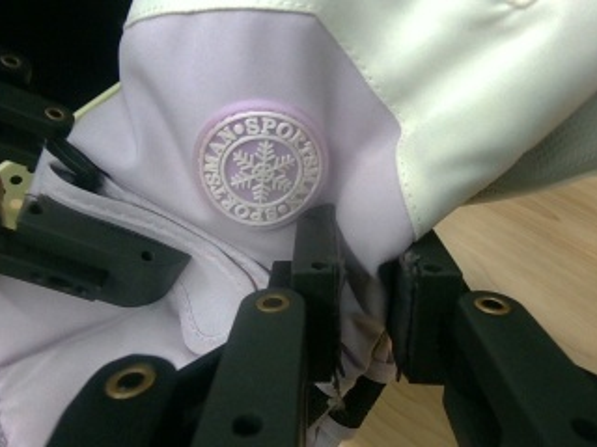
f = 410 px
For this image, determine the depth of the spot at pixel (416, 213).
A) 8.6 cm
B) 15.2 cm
A) 8.6 cm
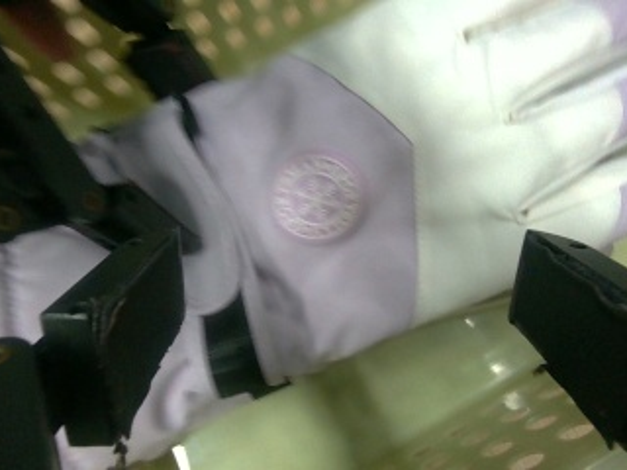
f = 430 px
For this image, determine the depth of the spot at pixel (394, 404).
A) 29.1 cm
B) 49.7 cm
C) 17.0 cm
C) 17.0 cm
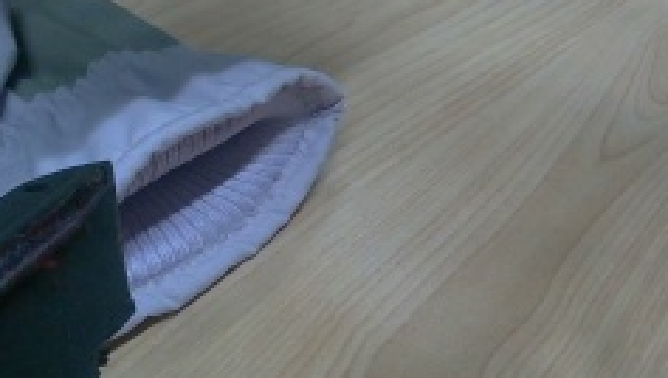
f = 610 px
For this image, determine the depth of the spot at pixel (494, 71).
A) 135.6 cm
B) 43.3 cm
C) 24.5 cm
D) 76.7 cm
C) 24.5 cm
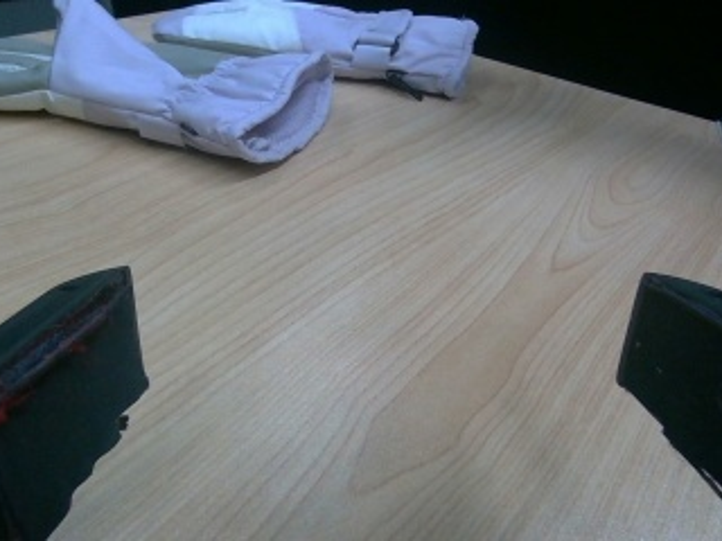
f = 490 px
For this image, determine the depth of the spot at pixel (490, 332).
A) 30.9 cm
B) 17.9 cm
B) 17.9 cm
